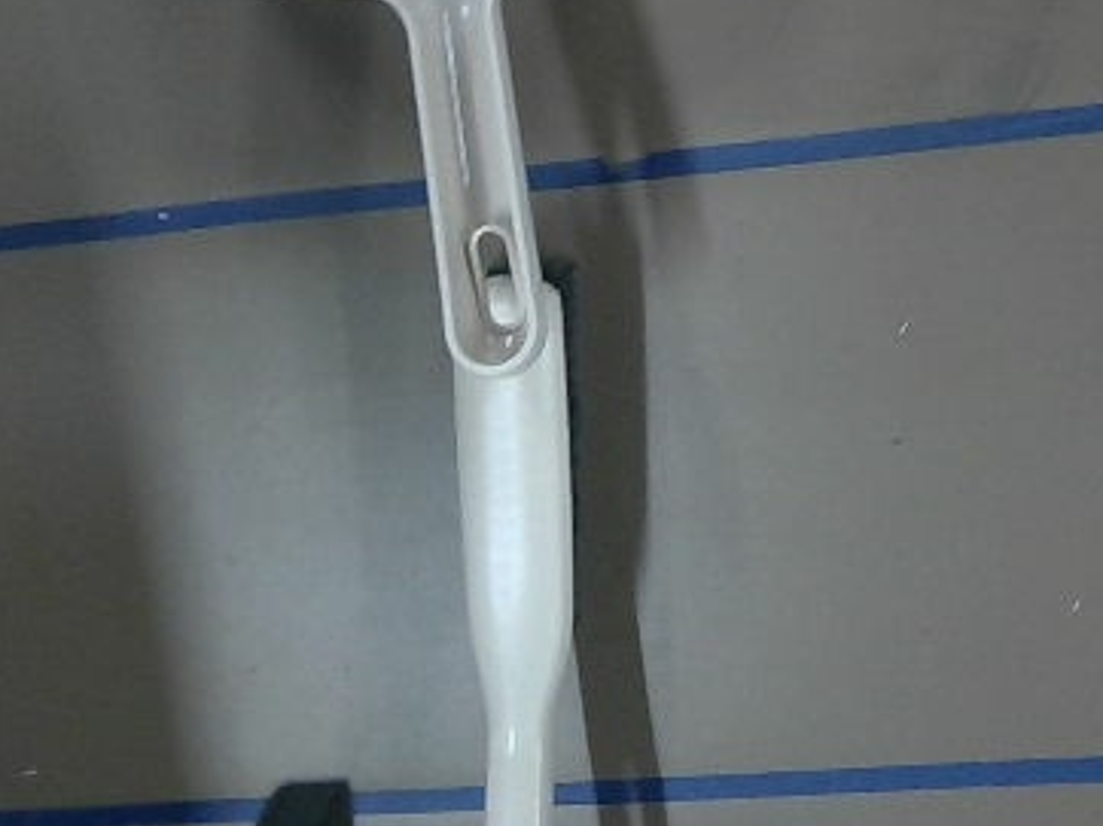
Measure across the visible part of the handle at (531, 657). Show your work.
Physical size ≈ 3.0 cm
Edges: (478, 659), (566, 656)
Size in pixels = √((566 − 478)² + (659 − 656)²) = 88 px
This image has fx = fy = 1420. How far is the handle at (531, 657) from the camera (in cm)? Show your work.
Depth = focal length × physical size / size in pixels = 1420 × 3.0 / 88 = 48.4 cm
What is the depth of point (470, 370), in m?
0.43
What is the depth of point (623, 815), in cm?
55.2
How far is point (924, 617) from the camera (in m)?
0.53
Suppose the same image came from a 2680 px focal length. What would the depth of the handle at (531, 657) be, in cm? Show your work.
Depth = focal length × physical size / size in pixels = 2680 × 3.0 / 88 = 91.4 cm
